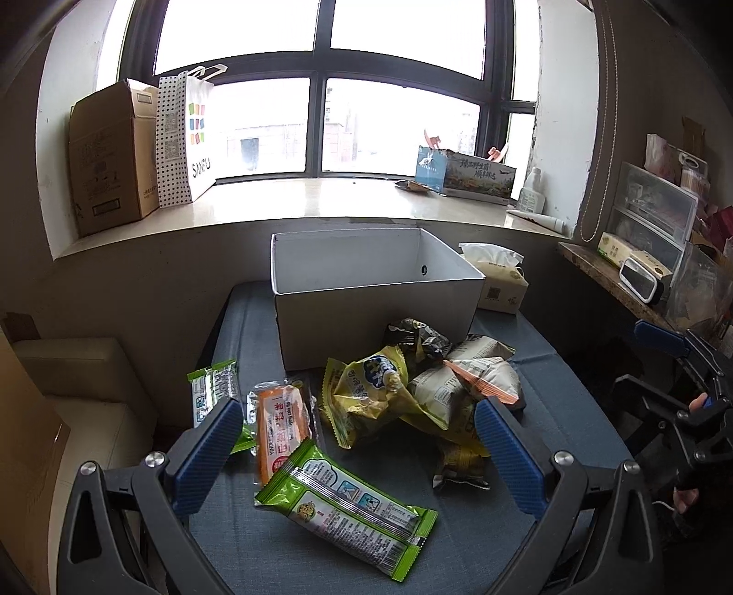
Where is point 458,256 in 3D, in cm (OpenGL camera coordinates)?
(15.8, 9.9, -43.3)

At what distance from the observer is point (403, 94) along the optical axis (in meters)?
0.836

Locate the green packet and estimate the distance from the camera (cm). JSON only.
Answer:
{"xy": [346, 504], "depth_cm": 21.2}

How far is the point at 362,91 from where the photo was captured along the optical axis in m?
0.807

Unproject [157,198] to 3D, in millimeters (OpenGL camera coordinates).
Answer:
(-584, 341, -597)

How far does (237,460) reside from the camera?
0.828 feet

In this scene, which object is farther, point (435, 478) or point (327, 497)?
point (435, 478)

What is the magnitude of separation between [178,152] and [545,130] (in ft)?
3.783

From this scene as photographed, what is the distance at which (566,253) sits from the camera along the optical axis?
2.063 feet

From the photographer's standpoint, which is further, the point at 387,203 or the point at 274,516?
the point at 387,203

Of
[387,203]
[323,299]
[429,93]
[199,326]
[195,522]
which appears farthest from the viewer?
[429,93]

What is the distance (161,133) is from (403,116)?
86.5cm

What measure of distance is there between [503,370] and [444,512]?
154 mm

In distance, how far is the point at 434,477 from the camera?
9.71 inches

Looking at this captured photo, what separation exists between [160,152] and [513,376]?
906 millimetres

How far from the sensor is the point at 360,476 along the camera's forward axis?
25.6 centimetres

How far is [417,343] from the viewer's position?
319 mm

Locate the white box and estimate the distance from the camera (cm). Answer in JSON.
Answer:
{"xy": [376, 293], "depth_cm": 33.7}

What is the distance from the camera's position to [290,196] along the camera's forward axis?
0.666 metres
